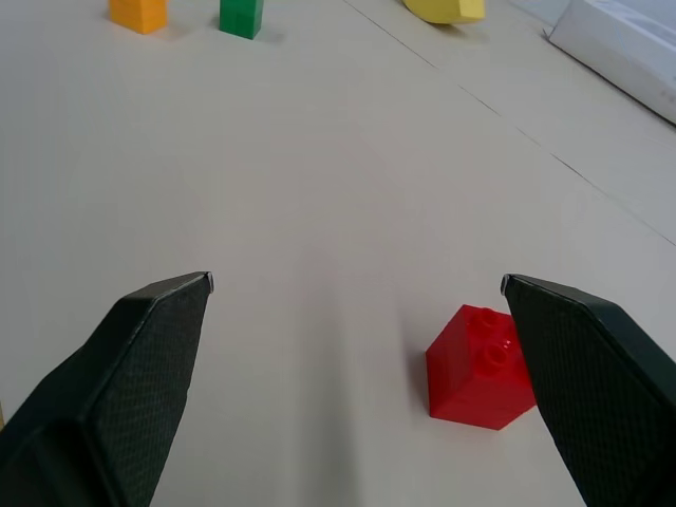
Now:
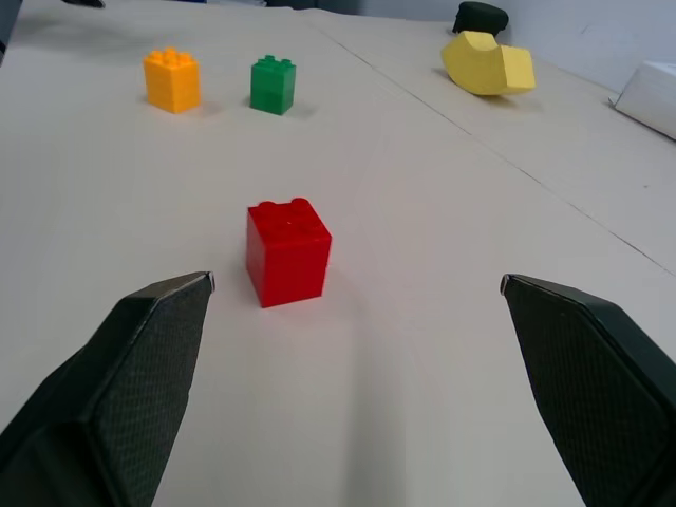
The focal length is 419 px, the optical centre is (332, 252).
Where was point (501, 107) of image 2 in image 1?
[452, 36]
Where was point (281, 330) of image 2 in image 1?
[303, 241]
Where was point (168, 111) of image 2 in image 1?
[135, 31]
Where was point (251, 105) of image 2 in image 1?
[220, 27]
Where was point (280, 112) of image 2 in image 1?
[250, 36]
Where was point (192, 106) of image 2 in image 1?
[159, 26]
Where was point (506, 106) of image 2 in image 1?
[457, 35]
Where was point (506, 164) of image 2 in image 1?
[464, 93]
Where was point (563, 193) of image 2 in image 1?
[514, 120]
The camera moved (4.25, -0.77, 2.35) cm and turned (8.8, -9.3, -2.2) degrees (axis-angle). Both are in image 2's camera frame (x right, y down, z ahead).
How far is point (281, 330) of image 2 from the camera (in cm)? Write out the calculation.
Match in image 1: (303, 241)
Lens distortion: small
Without the rotation = (303, 241) rotated by (-8.8, 9.3, 2.2) degrees = (371, 306)
Parallax in x = 371 - 281 = 90 px
Pixels from centre = 371 - 332 = 39 px
Depth = (focal length * move right - pixels from centre * move ahead) / parallax = (419 * 4.25 - 39 * 2.35) / 90 = (1780.75 - 91.65) / 90 = 1689.1 / 90 = 18.8 cm
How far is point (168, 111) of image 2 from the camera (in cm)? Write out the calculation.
Match in image 1: (135, 31)
Lens distortion: small
Without the rotation = (135, 31) rotated by (-8.8, 9.3, 2.2) degrees = (229, 112)
Parallax in x = 229 - 168 = 61 px
Pixels from centre = 229 - 332 = -103 px
Depth = (focal length * move right - pixels from centre * move ahead) / parallax = (419 * 4.25 - (-103) * 2.35) / 61 = (1780.75 - (-242.05)) / 61 = 2022.8 / 61 = 33.2 cm
